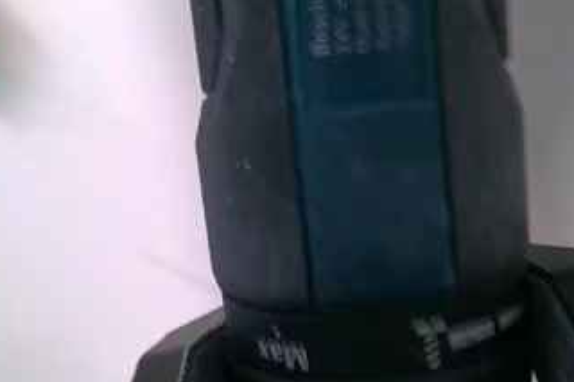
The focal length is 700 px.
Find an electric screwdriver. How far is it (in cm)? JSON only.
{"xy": [365, 174], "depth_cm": 6.7}
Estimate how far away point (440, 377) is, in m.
0.073
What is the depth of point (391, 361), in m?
0.072
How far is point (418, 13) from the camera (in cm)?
6.4
